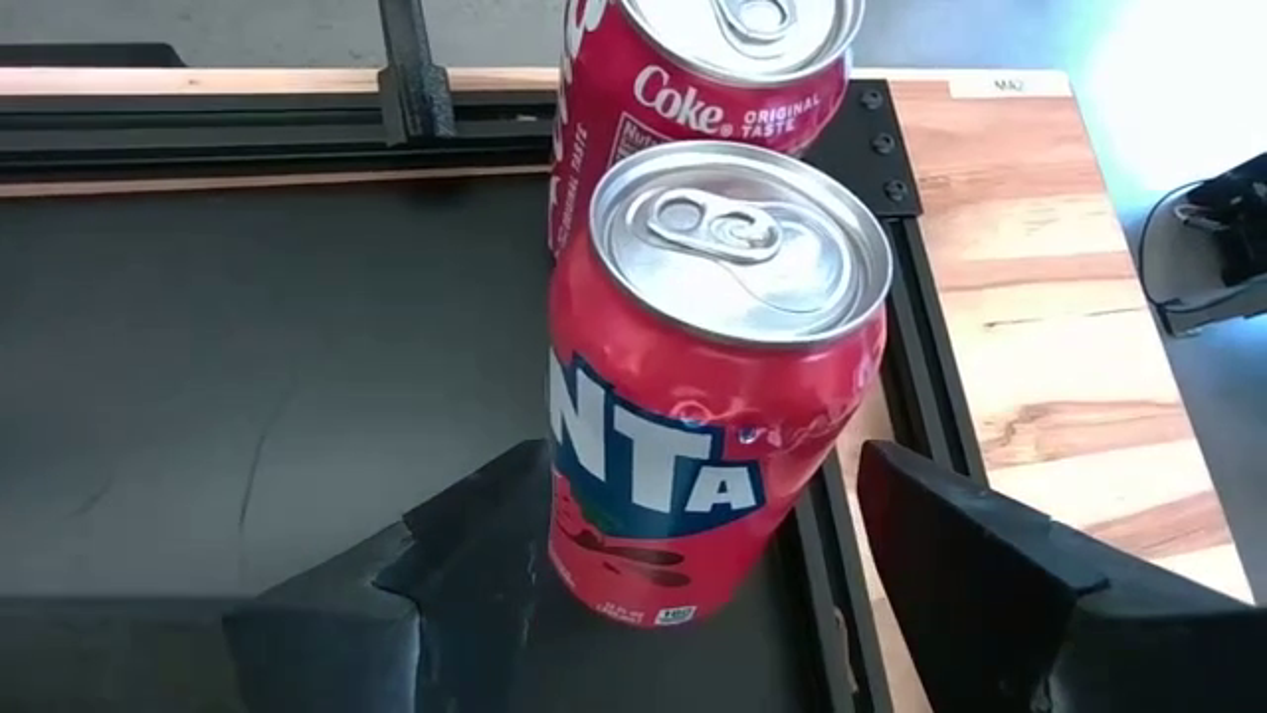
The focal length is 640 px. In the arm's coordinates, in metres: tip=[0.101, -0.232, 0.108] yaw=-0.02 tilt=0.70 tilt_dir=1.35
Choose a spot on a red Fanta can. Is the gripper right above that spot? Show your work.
Red Fanta can: at (707, 377)
Going straight down, the gripper lands at: (703, 467)
Offset right in the picture ≈ -0.003 m
Offset up in the picture ≈ 0.012 m
Picture right, in the arm's axes = (cos(yaw), sin(yaw)) = (cos(-0.02), sin(-0.02)) = (1.000, -0.020)
Picture up, in the arm's axes = (-sin(yaw), cos(yaw)) = (0.020, 1.000)
Move = offset right · picture right + offset up · picture up = -0.003 · (1.000, -0.020) + 0.012 · (0.020, 1.000) = (-0.003, 0.012) m
Target = tip + move = (0.101, -0.232) + (-0.003, 0.012) = (0.098, -0.220) m
Distance to move = √((-0.003)² + 0.012²) = 0.012 m
Lined up (within 0.02 m)? 0.012 < 0.02, so yes
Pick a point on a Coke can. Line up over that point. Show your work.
Coke can: at (705, 72)
Going straight down, the gripper lands at: (703, 467)
Offset right in the picture ≈ -0.001 m
Offset up in the picture ≈ 0.075 m
Picture right, in the arm's axes = (cos(yaw), sin(yaw)) = (cos(-0.02), sin(-0.02)) = (1.000, -0.020)
Picture up, in the arm's axes = (-sin(yaw), cos(yaw)) = (0.020, 1.000)
Move = offset right · picture right + offset up · picture up = -0.001 · (1.000, -0.020) + 0.075 · (0.020, 1.000) = (0.001, 0.075) m
Target = tip + move = (0.101, -0.232) + (0.001, 0.075) = (0.102, -0.157) m
Distance to move = √(0.001² + 0.075²) = 0.075 m
Lined up already (within 0.02 m)? 0.075 ≥ 0.02, so no
